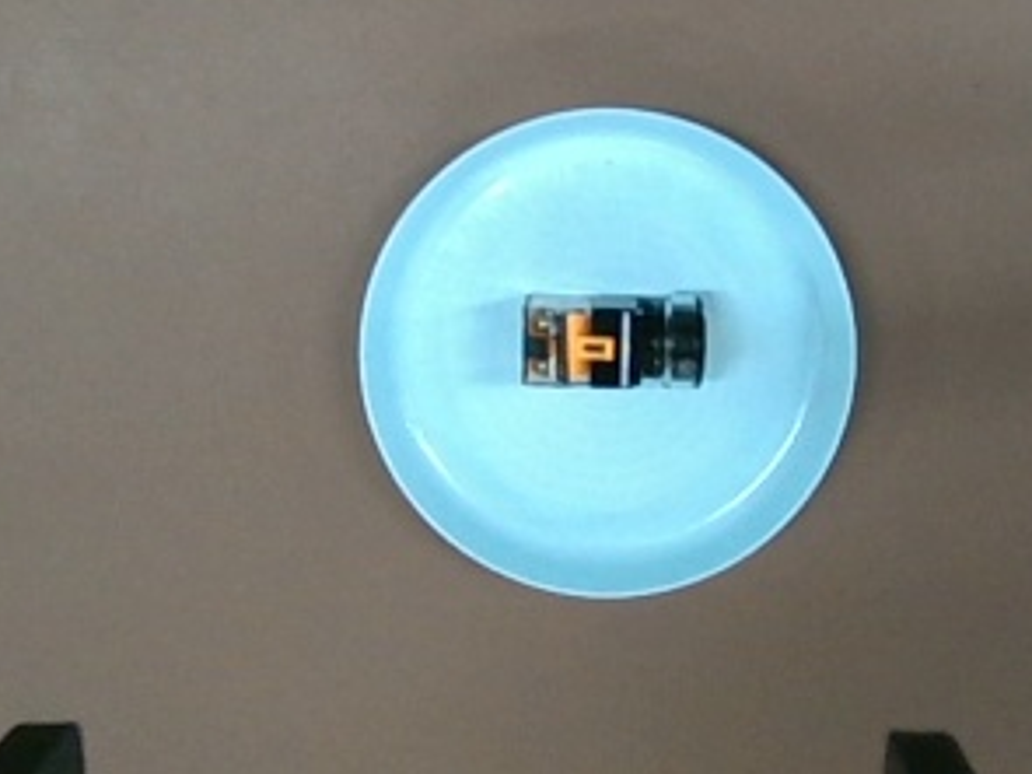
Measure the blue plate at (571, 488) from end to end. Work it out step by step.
Real span ≈ 18.6 cm
Edges: (362, 353), (855, 353)
Span in the image = 855 - 362 = 493 px
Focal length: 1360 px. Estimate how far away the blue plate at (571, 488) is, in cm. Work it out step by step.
Distance from the camera = focal length × real span / span in the image = 1360 × 18.6 / 493 = 51.3 cm
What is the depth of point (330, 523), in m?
0.539
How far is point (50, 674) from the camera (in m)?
0.552
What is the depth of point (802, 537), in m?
0.535
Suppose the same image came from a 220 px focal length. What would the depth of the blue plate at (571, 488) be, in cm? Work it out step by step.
Distance from the camera = focal length × real span / span in the image = 220 × 18.6 / 493 = 8.3 cm
